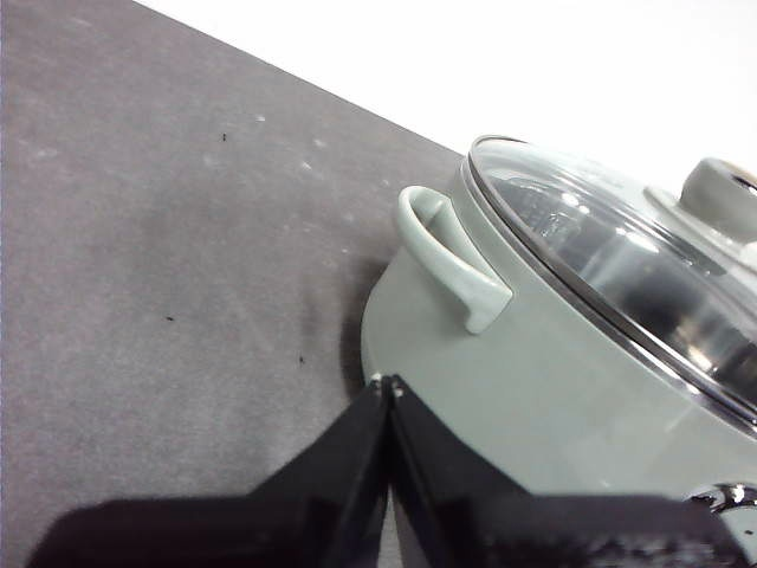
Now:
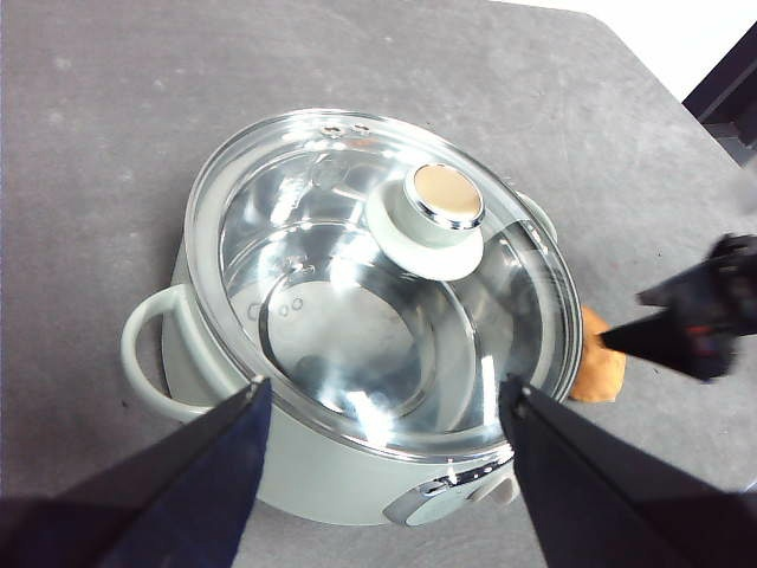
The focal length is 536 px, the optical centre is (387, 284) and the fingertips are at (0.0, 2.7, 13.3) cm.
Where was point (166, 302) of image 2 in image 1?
[430, 203]
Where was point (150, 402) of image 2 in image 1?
[435, 263]
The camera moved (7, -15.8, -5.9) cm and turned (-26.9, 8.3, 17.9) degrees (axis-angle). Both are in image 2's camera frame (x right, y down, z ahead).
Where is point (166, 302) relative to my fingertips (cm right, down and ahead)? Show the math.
Match in image 1: (430, 203)
Lens distortion: small
Without the rotation = (430, 203) rotated by (26.9, -8.3, -17.9) degrees = (274, -93)
Shift in y = -93 - 302 = -395 px
Pixels from centre = -93 - 284 = -377 px
Depth = (focal length * move down - pixels from centre * move ahead) / shift = (536 * (-15.8) - (-377) * (-5.9)) / (-395) = (-8468.8 - 2224.3) / (-395) = -10693.1 / (-395) = 27.1 cm
Right of the camera = (x - centre x) * depth / focal length = (166 - 387) * 27.1 / 536 = -11.2 cm
Down from the camera = (y - centre y) * depth / focal length = (302 - 284) * 27.1 / 536 = 0.9 cm
Offset = (right, down, depth) - fingertips = (-11.2, 0.9, 27.1) - (0.0, 2.7, 13.3) = (-11.2, -1.8, 13.8) cm
Between the fingers? no
